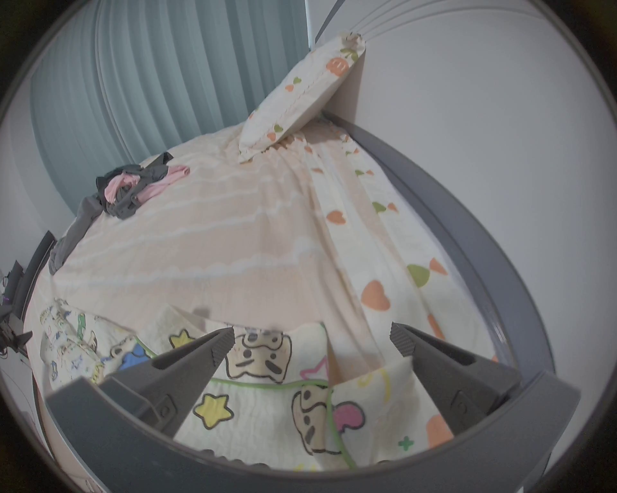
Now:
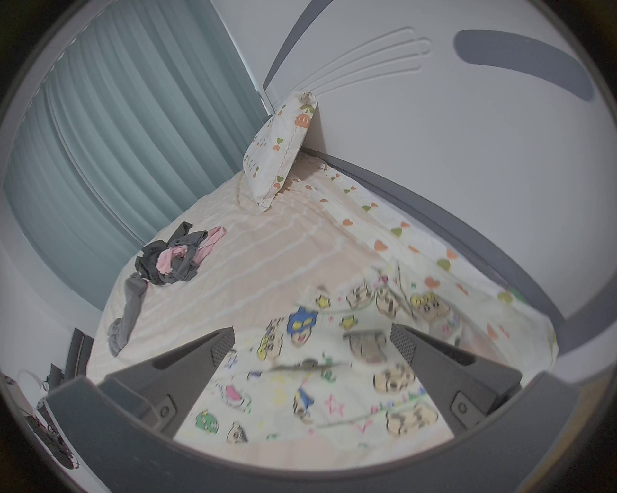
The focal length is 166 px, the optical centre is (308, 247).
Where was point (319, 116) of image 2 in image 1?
[362, 68]
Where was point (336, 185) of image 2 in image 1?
[349, 161]
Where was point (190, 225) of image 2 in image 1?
[170, 157]
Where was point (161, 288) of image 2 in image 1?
[105, 217]
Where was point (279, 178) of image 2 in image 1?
[277, 127]
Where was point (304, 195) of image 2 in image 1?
[299, 159]
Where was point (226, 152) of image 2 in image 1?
[251, 97]
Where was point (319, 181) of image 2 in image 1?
[329, 150]
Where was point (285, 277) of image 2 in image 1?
[191, 270]
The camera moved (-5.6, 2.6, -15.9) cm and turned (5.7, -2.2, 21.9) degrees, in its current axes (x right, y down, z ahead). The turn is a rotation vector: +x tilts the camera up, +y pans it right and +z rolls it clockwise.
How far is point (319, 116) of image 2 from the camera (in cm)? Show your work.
Match in image 1: (362, 68)
Lens distortion: too large to triangulate
Depth by eye: about 44.4 cm
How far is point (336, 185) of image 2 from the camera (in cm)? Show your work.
Match in image 1: (349, 161)
Lens distortion: too large to triangulate
Depth by eye: about 48.3 cm
